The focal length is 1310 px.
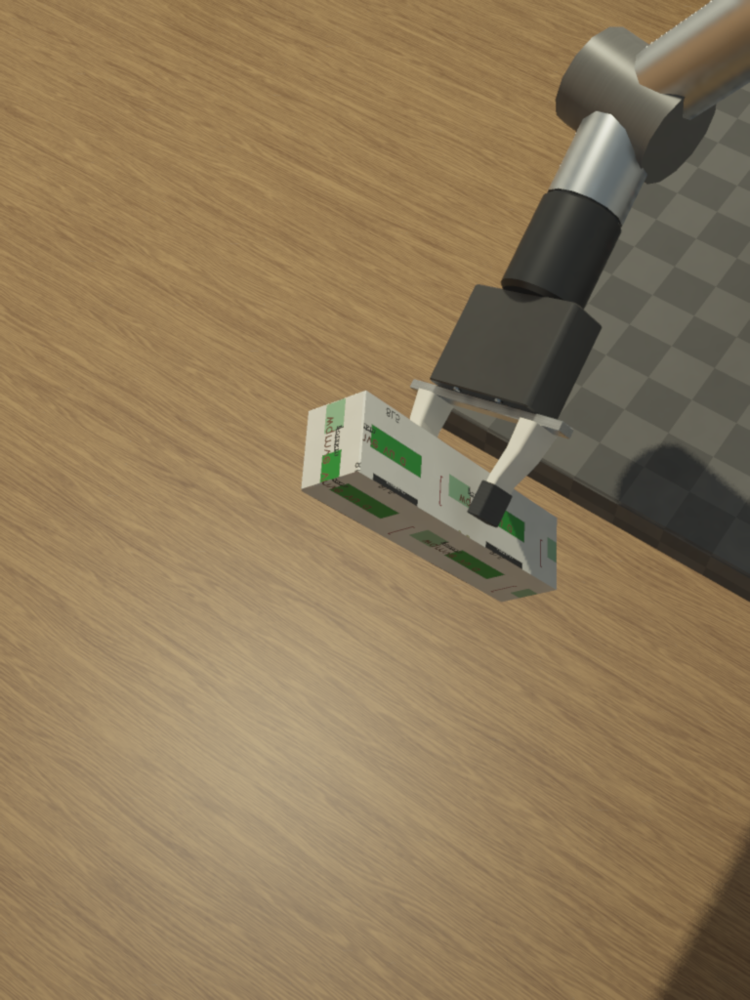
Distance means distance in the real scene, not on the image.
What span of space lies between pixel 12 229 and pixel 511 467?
159.1 cm

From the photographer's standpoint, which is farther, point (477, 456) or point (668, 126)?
point (477, 456)

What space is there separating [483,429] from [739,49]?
0.323m

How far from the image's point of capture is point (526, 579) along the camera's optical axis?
774 mm

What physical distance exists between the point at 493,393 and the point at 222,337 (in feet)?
4.278

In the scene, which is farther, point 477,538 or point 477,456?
point 477,456

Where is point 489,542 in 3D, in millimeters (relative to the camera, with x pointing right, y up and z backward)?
(65, -24, -740)

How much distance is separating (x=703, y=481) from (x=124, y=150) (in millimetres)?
1558

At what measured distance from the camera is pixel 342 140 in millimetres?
2214

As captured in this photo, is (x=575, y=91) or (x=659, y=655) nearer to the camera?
(x=575, y=91)

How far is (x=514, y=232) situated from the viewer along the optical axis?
6.898ft

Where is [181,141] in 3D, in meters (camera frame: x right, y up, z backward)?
(-0.328, 0.607, -2.211)

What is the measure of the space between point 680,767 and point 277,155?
1.202m

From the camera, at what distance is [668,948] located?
4.947ft

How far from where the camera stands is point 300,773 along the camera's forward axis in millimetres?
1618

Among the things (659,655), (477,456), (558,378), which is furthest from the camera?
(477,456)

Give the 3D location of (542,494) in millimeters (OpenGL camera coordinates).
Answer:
(235, 8, -1837)

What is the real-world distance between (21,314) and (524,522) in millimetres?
1416

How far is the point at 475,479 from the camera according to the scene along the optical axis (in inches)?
29.28

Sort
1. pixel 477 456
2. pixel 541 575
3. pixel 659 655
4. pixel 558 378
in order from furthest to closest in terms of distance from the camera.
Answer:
pixel 477 456 → pixel 659 655 → pixel 541 575 → pixel 558 378

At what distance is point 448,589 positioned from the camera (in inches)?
69.15

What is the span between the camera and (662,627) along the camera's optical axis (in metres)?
1.727

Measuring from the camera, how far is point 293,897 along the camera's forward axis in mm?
1537
